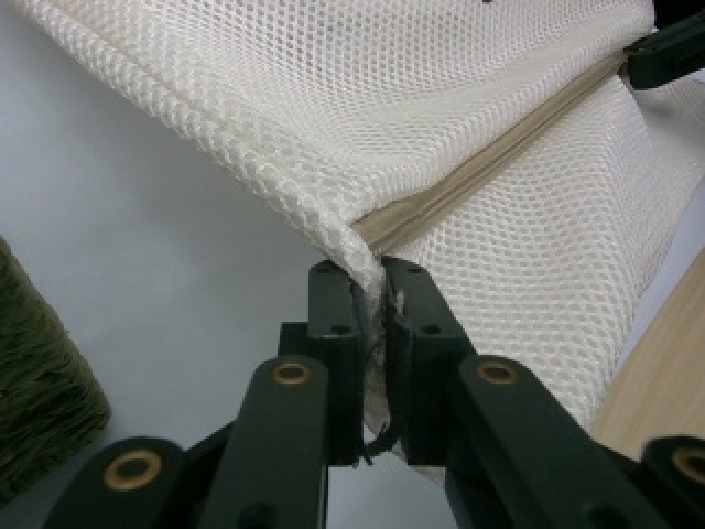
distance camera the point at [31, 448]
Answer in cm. I'd estimate 11.5 cm.
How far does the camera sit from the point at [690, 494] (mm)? 52 mm or so.
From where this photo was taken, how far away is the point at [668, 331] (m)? The point at [668, 331] sits about 0.259 m away.
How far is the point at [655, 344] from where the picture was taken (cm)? The point at [655, 344] sits about 25.2 cm away.
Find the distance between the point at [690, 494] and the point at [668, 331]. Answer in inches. That's roughly 9.6 in.
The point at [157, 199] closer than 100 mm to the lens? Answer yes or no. no
